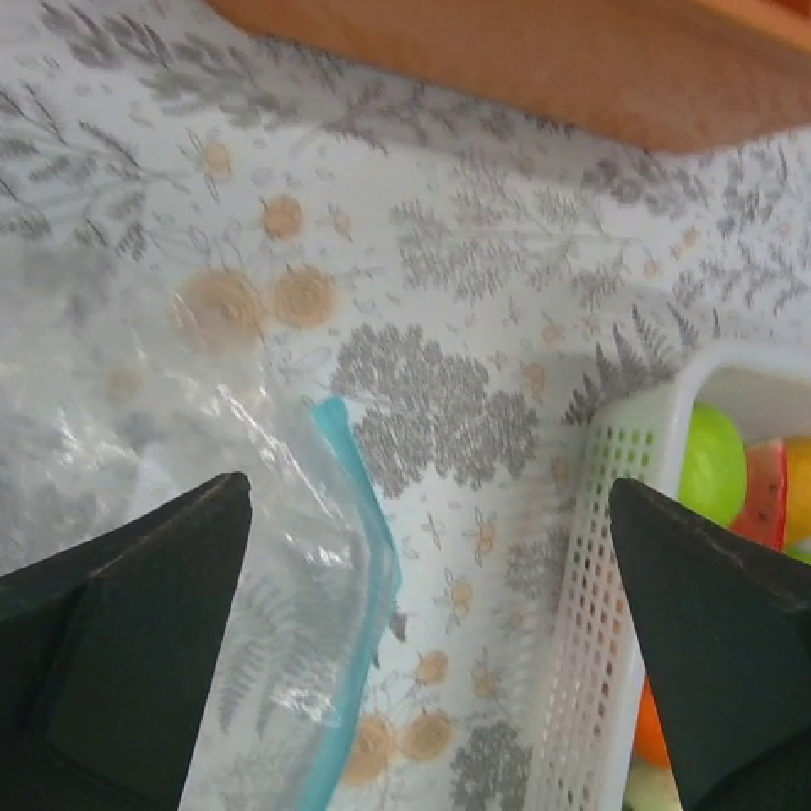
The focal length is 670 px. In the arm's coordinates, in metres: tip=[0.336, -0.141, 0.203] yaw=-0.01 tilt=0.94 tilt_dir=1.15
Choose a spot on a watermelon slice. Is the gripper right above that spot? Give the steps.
Watermelon slice: at (761, 522)
Going straight down, the gripper lands at: (244, 434)
Gap right in the picture ≈ 0.283 m
Gap up in the picture ≈ -0.055 m
Picture right, in the arm's axes = (cos(yaw), sin(yaw)) = (cos(-0.01), sin(-0.01)) = (1.000, -0.010)
Picture up, in the arm's axes = (-sin(yaw), cos(yaw)) = (0.010, 1.000)
Move = gap right × picture right + gap up × picture up = 0.283 × (1.000, -0.010) + (-0.055) × (0.010, 1.000) = (0.282, -0.058) m
Target = tip + move = (0.336, -0.141) + (0.282, -0.058) = (0.618, -0.199) m
Length of the move = √(0.282² + (-0.058)²) = 0.288 m
Lined up (within 0.02 m)? 0.288 ≥ 0.02, so no
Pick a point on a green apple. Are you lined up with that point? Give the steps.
Green apple: at (715, 465)
Going straight down, the gripper lands at: (244, 434)
Gap right in the picture ≈ 0.218 m
Gap up in the picture ≈ -0.017 m
Picture right, in the arm's axes = (cos(yaw), sin(yaw)) = (cos(-0.01), sin(-0.01)) = (1.000, -0.010)
Picture up, in the arm's axes = (-sin(yaw), cos(yaw)) = (0.010, 1.000)
Move = gap right × picture right + gap up × picture up = 0.218 × (1.000, -0.010) + (-0.017) × (0.010, 1.000) = (0.218, -0.019) m
Target = tip + move = (0.336, -0.141) + (0.218, -0.019) = (0.554, -0.160) m
Length of the move = √(0.218² + (-0.019)²) = 0.219 m
Lined up (within 0.02 m)? 0.219 ≥ 0.02, so no
